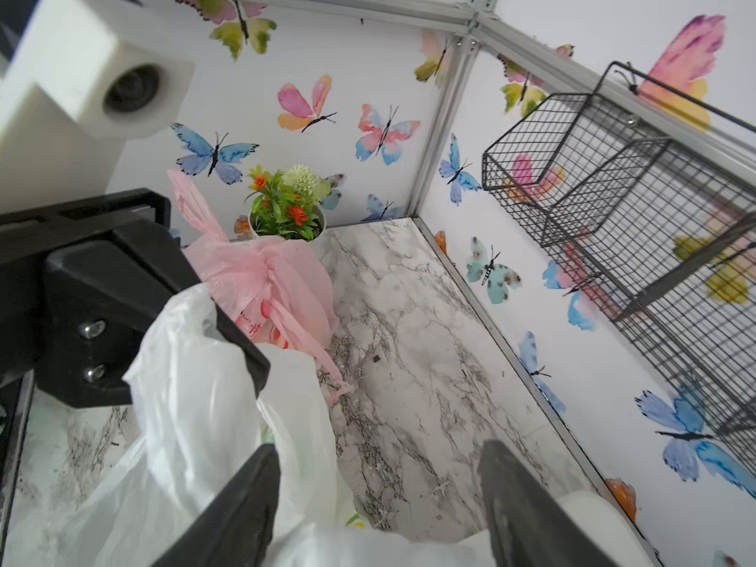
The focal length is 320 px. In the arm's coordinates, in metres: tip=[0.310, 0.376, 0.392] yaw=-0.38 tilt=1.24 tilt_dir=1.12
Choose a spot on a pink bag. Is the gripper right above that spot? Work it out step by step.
Pink bag: at (270, 289)
Where the gripper would land: below the picture
Gap right in the picture ≈ -0.089 m
Gap up in the picture ≈ 0.249 m
Picture right, in the arm's axes = (cos(yaw), sin(yaw)) = (cos(-0.38), sin(-0.38)) = (0.929, -0.371)
Picture up, in the arm's axes = (-sin(yaw), cos(yaw)) = (0.371, 0.929)
Move = gap right · picture right + gap up · picture up = -0.089 · (0.929, -0.371) + 0.249 · (0.371, 0.929) = (0.010, 0.264) m
New position = tip + move = (0.310, 0.376) + (0.010, 0.264) = (0.320, 0.640) m
Length of the move = √(0.010² + 0.264²) = 0.264 m
Lined up (within 0.02 m)? 0.264 ≥ 0.02, so no
